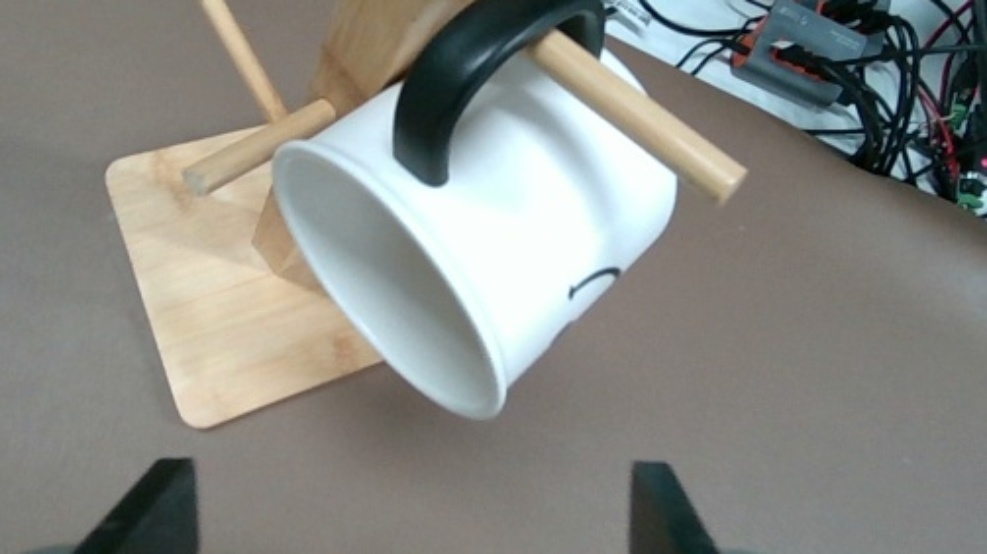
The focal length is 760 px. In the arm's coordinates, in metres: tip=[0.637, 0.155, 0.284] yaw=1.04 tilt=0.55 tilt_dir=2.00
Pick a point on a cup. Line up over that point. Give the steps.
Cup: at (469, 207)
Spot straight below the gripper: (272, 503)
Error right in the image ~ 0.013 m
Error up in the image ~ 0.069 m
Image right, in the arm's axes = (cos(yaw), sin(yaw)) = (cos(1.04), sin(1.04)) = (0.506, 0.862)
Image up, in the arm's axes = (-sin(yaw), cos(yaw)) = (-0.862, 0.506)
Move = error right * image right + error up * image up = 0.013 * (0.506, 0.862) + 0.069 * (-0.862, 0.506) = (-0.053, 0.046) m
Target = tip + move = (0.637, 0.155) + (-0.053, 0.046) = (0.584, 0.201) m
Distance to move = sqrt((-0.053)**2 + 0.046**2) = 0.070 m
Lined up before the move (within 0.02 m)? 0.070 >= 0.02, so no
